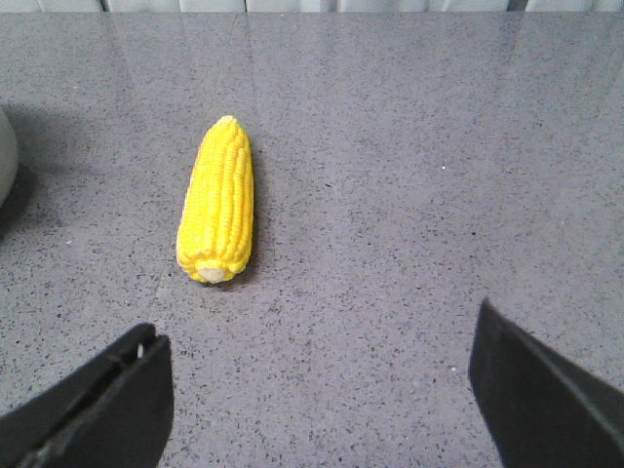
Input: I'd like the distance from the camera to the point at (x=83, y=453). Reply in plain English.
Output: Depth: 3.0 in.
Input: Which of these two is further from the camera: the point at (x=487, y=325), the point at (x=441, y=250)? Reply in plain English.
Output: The point at (x=441, y=250) lies farther out.
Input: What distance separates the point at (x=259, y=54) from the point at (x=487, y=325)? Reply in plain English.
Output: It comes to 21.3 in.
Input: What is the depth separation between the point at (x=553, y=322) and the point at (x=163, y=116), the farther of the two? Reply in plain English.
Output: Looks like 6.9 in.
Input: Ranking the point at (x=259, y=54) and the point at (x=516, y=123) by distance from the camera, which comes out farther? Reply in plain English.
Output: The more distant is the point at (x=259, y=54).
